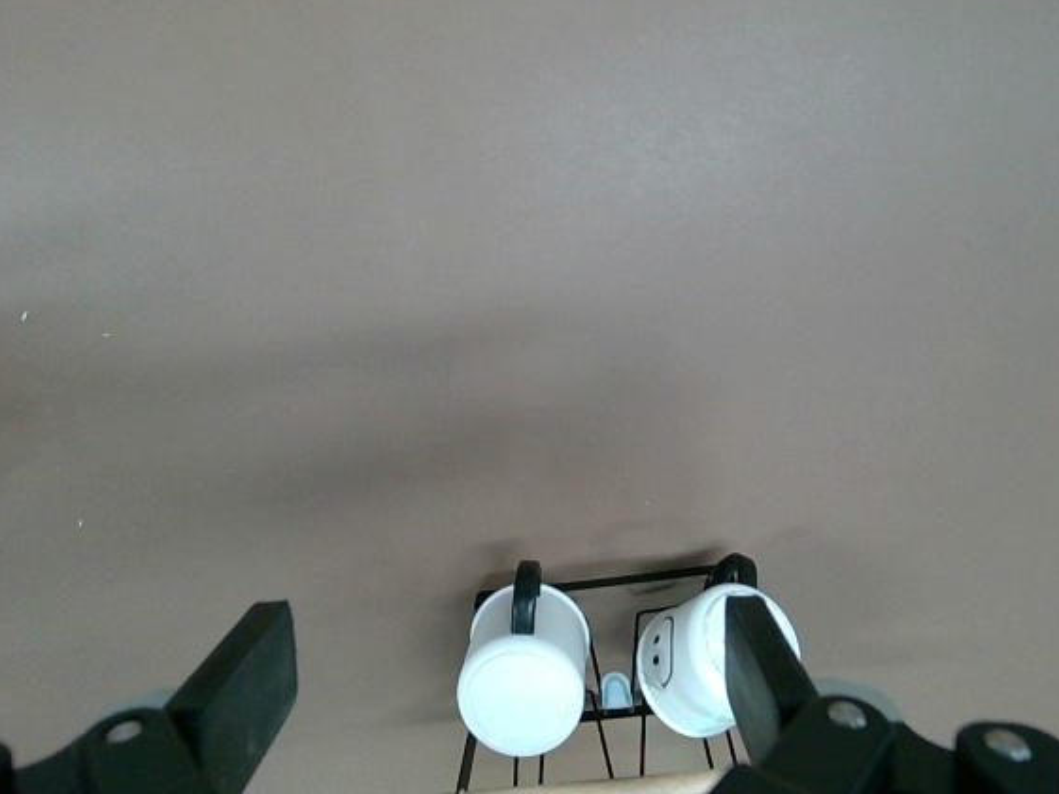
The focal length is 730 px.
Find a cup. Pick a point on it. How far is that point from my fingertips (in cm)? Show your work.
Where the fingertips would meet: at (511, 610), depth ≈ 16.4 cm
Cup: at (527, 653), depth ≈ 48.9 cm
Ahead = object depth - fingertip depth = 48.9 - 16.4 = 32.5 cm
Right of the fingertips ≈ -1.1 cm
Down from the fingertips ≈ 14.8 cm
Total distance = √(ahead² + right² + down²) = √(32.5² + (-1.1)² + 14.8²) = 35.7 cm
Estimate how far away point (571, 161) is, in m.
0.573
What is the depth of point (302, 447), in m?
0.622
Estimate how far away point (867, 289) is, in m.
0.586
